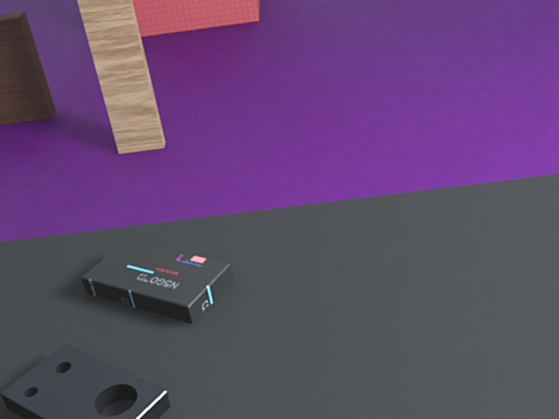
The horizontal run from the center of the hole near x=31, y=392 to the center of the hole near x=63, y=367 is 0.024 m.
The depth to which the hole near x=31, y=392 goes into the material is 0.005 m.
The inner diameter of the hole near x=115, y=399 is 0.025 m.
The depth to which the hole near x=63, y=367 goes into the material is 0.006 m.
